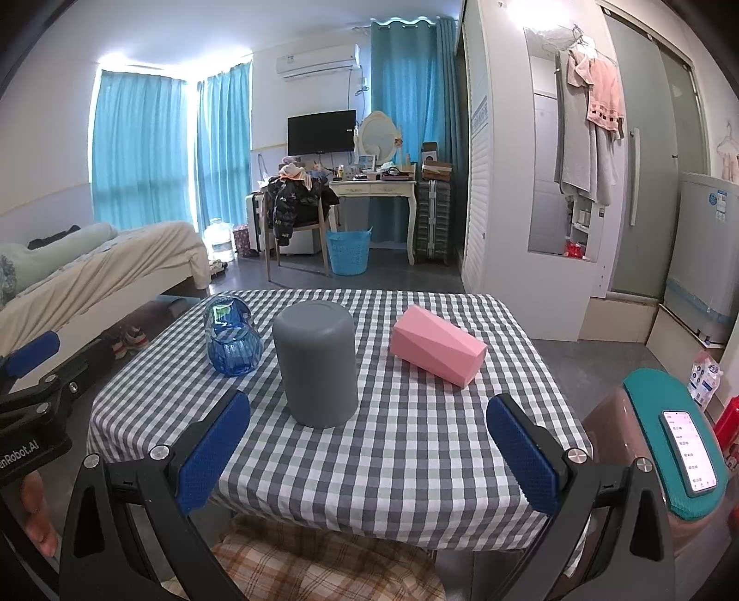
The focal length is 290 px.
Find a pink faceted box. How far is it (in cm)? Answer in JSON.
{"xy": [437, 346], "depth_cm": 29.0}
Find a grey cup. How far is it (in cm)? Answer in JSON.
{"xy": [318, 363], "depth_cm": 21.8}
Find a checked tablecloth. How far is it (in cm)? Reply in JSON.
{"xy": [393, 444], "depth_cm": 23.1}
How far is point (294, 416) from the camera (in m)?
0.255
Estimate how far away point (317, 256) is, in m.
2.655
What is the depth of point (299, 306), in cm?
24.7
